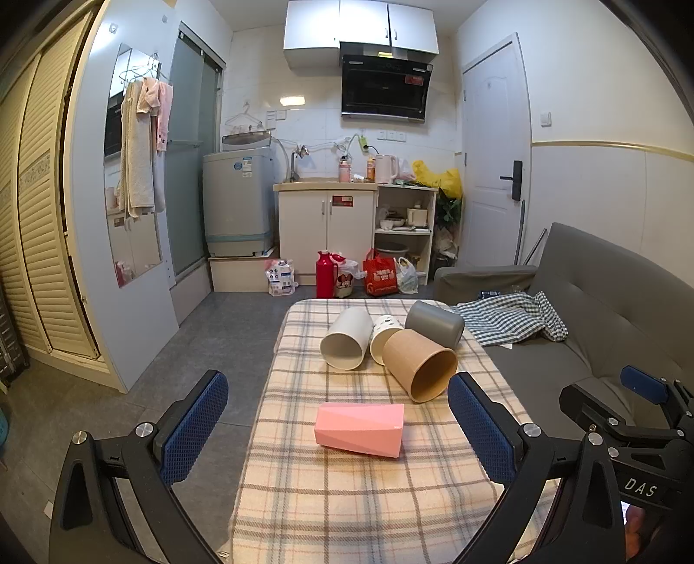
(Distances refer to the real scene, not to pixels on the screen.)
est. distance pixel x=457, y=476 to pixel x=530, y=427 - 25.0 centimeters.
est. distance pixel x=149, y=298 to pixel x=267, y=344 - 68.8 centimeters.
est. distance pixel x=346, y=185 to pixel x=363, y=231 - 36.3 centimeters.
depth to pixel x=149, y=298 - 114.3 centimeters.
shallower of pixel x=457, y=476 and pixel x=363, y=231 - Pixel x=457, y=476.
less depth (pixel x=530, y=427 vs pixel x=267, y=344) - Pixel x=530, y=427.
